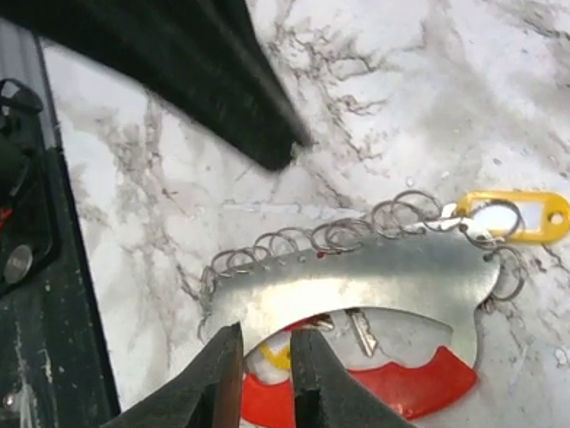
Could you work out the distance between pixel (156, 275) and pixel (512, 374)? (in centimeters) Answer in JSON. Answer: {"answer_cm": 21.3}
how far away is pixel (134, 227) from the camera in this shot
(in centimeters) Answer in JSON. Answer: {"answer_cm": 37.7}
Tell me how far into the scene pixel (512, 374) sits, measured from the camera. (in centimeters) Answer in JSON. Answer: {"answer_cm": 21.9}
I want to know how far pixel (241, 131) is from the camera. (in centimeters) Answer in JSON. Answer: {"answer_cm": 12.0}
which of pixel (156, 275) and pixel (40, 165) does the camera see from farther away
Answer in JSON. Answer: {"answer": "pixel (40, 165)"}
